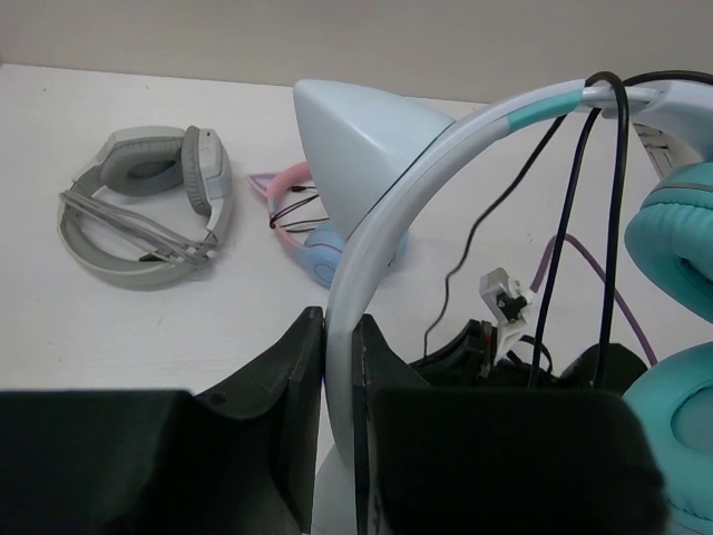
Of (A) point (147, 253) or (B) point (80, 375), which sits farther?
(A) point (147, 253)

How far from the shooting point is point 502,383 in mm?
401

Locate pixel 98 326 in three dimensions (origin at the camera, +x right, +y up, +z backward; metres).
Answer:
(-0.297, -0.063, -0.500)

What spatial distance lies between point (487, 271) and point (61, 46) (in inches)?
27.87

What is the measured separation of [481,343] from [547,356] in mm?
197

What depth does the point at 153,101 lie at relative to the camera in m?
0.671

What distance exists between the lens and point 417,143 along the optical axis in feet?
0.397

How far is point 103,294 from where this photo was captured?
0.517 meters

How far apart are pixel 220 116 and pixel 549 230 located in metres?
0.542

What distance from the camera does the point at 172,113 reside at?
2.185 feet

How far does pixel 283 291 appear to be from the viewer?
0.557 meters

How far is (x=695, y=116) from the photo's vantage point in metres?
0.128

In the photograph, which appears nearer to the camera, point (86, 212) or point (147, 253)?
point (86, 212)

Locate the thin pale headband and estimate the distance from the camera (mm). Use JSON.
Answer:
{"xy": [380, 224], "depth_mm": 121}

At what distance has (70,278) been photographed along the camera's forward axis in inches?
20.49

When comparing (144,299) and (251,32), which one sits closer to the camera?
(144,299)

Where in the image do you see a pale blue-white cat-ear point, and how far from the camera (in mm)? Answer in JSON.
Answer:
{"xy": [357, 145], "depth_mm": 123}

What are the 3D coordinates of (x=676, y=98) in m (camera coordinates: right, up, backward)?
(0.092, 0.050, -0.125)

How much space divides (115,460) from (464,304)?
0.582m
